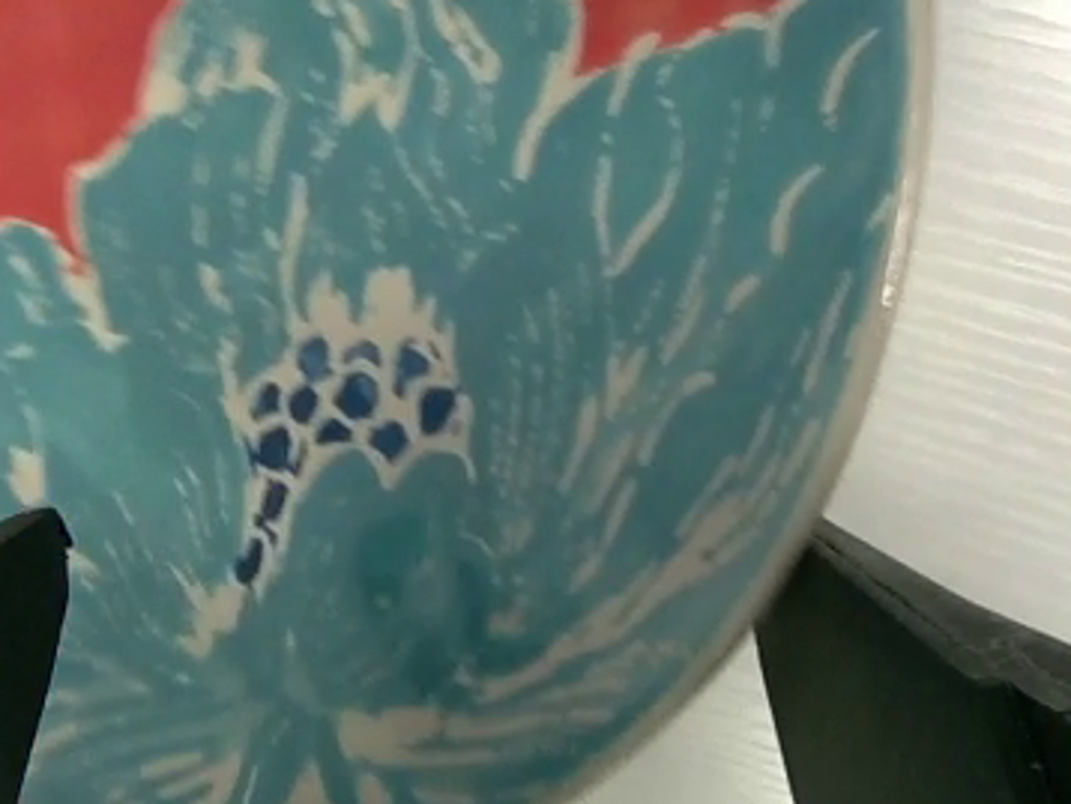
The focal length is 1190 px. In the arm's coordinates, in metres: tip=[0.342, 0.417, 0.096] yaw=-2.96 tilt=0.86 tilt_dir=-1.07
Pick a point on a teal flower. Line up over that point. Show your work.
Teal flower: at (423, 387)
Where the gripper would land: (528, 472)
Error right in the image ≈ -0.004 m
Error up in the image ≈ 0.017 m
Image right, in the arm's axes = (cos(yaw), sin(yaw)) = (cos(-2.96), sin(-2.96)) = (-0.984, -0.181)
Image up, in the arm's axes = (-sin(yaw), cos(yaw)) = (0.181, -0.984)
Move = error right × image right + error up × image up = -0.004 × (-0.984, -0.181) + 0.017 × (0.181, -0.984) = (0.007, -0.016) m
New position = tip + move = (0.342, 0.417) + (0.007, -0.016) = (0.349, 0.401) m
Length of the move = √(0.007² + (-0.016)²) = 0.017 m
Lined up already (within 0.02 m)? 0.017 < 0.02, so yes
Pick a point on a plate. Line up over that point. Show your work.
Plate: at (297, 118)
Where the gripper would land: (528, 472)
Error right in the image ≈ -0.024 m
Error up in the image ≈ 0.056 m
Image right, in the arm's axes = (cos(yaw), sin(yaw)) = (cos(-2.96), sin(-2.96)) = (-0.984, -0.181)
Image up, in the arm's axes = (-sin(yaw), cos(yaw)) = (0.181, -0.984)
Move = error right × image right + error up × image up = -0.024 × (-0.984, -0.181) + 0.056 × (0.181, -0.984) = (0.034, -0.051) m
New position = tip + move = (0.342, 0.417) + (0.034, -0.051) = (0.376, 0.366) m
Length of the move = √(0.034² + (-0.051)²) = 0.061 m
Lined up already (within 0.02 m)? 0.061 ≥ 0.02, so no
